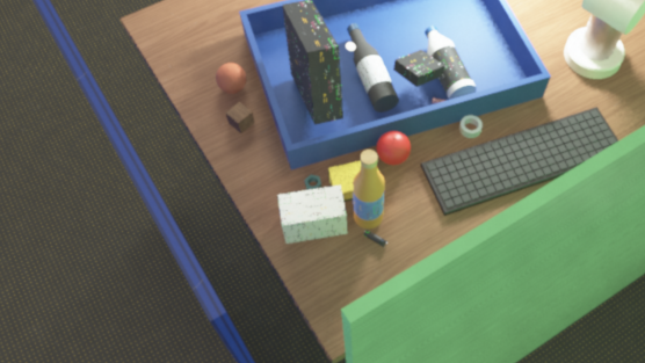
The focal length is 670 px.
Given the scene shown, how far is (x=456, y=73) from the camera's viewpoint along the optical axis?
57.61 inches

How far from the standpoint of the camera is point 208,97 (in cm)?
155.9

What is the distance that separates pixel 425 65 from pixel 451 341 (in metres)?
0.603

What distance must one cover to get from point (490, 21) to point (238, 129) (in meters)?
0.667

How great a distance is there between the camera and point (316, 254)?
53.25 inches

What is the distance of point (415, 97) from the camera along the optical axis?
1.527 m

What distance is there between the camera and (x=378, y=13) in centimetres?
165.9

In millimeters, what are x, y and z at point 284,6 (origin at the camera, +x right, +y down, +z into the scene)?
(-77, -367, 1439)

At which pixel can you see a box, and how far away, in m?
[313, 60], 1.315 m

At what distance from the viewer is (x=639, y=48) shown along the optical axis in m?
1.571

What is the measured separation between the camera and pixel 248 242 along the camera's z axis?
2.373 meters

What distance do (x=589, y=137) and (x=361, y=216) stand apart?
21.44 inches

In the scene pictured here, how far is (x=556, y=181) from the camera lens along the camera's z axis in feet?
2.745

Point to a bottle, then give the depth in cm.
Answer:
(451,63), 147.8 cm

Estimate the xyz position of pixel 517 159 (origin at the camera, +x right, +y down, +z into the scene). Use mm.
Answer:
(420, -48, 1420)

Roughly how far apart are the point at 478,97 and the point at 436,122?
10.5 cm
